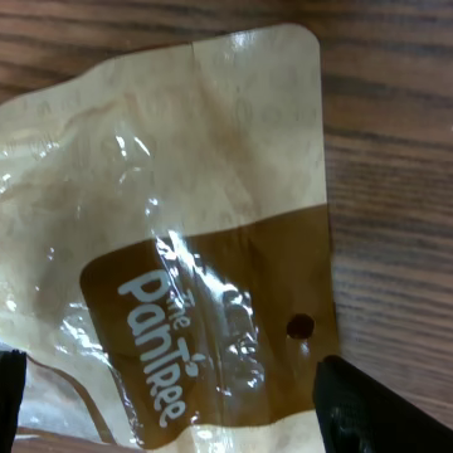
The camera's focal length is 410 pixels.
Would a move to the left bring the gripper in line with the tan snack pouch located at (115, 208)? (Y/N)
Y

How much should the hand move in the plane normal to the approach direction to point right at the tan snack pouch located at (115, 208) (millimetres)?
15 mm left, 30 mm up

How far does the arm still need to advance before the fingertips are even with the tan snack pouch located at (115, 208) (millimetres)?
28 mm

